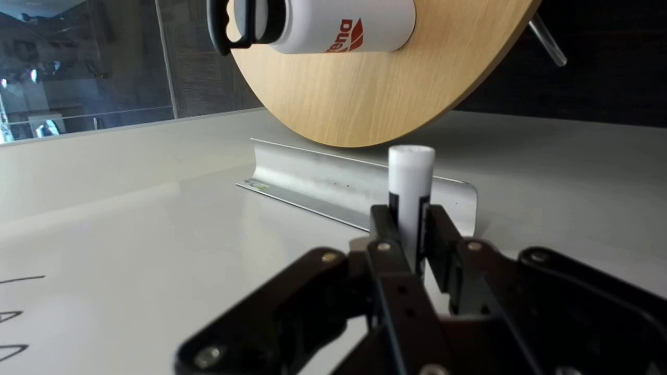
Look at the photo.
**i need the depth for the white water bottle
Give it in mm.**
406 mm

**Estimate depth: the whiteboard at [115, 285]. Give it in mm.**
278 mm

